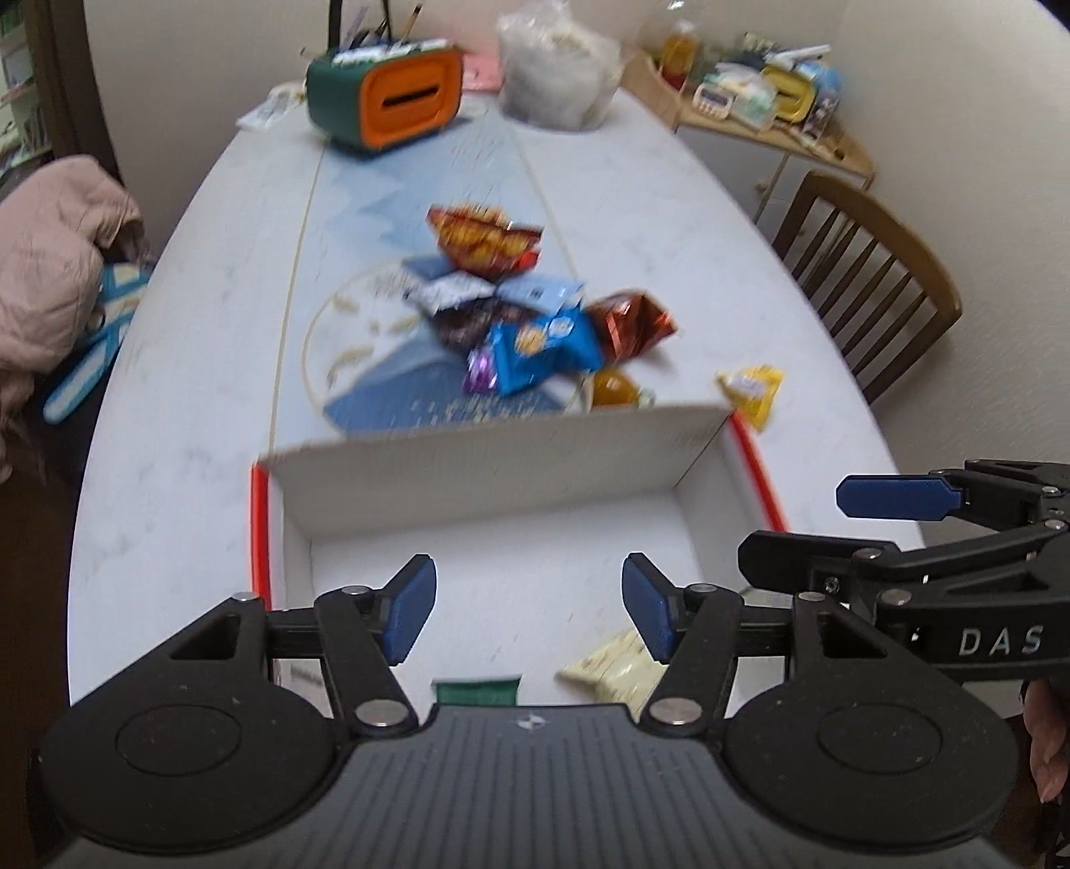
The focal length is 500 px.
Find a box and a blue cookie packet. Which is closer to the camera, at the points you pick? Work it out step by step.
Box: pixel (529, 514), depth ≈ 35.5 cm
Blue cookie packet: pixel (529, 351), depth ≈ 39.7 cm
Comparison: 35.5 < 39.7
Closer: box
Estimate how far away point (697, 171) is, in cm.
70.5
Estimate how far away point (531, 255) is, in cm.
49.8
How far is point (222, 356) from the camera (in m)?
0.390
